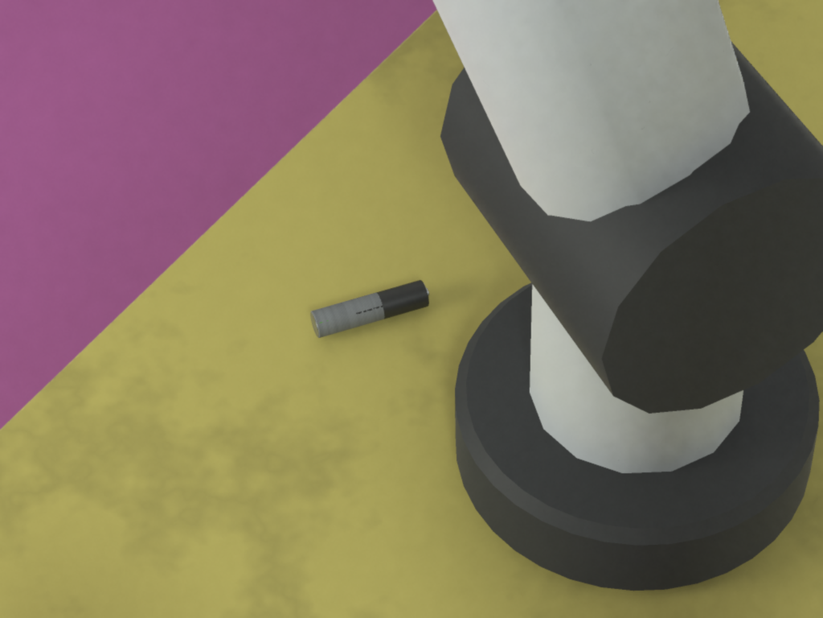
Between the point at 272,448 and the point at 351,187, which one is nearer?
the point at 272,448

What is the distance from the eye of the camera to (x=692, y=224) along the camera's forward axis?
0.676 m

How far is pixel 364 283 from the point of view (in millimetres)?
902

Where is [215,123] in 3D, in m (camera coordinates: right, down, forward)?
(-0.169, -0.160, 2.040)

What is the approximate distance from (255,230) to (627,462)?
202 mm

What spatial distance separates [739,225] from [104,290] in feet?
4.201

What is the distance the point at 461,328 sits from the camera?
34.89 inches

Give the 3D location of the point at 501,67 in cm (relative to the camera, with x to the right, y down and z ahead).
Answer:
(2.4, -6.6, 64.2)

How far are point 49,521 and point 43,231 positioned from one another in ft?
3.778

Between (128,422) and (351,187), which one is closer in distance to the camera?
(128,422)

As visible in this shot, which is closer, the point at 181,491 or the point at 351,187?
the point at 181,491

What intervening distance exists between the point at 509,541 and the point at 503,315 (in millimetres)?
83

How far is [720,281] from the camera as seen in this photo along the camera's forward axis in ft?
2.302

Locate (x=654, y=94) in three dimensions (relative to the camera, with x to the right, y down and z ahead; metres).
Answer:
(0.067, -0.059, 0.650)

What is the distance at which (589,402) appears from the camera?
2.549 ft

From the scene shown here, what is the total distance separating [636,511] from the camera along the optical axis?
0.787m

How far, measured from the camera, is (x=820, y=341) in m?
0.878

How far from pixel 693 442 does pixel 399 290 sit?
0.146 metres

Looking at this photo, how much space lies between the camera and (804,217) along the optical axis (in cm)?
69.9

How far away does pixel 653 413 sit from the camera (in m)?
0.773

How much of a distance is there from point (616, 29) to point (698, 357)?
139 millimetres
